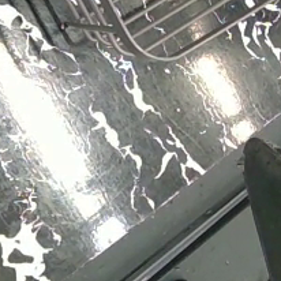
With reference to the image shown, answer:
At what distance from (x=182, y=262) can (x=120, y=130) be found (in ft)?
0.362

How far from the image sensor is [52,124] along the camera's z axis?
0.357 m

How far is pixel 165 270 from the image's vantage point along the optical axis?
40.3cm

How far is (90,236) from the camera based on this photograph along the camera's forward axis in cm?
37.4

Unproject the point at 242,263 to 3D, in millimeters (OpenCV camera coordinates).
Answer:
(77, 94, 428)

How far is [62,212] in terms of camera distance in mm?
363

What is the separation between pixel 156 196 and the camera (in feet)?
1.296

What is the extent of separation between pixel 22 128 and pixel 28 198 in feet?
0.151

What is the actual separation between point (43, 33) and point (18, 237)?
136 mm

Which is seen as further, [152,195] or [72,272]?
[152,195]

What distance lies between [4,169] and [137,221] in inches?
4.08

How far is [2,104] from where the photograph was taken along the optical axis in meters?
0.341

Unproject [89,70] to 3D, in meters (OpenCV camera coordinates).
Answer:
(-0.036, -0.049, 0.367)

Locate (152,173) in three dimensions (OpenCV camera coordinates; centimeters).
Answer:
(0.8, 2.3, 39.2)

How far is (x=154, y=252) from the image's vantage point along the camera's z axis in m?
0.403

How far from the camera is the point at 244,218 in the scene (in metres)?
0.430

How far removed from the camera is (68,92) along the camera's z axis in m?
0.361
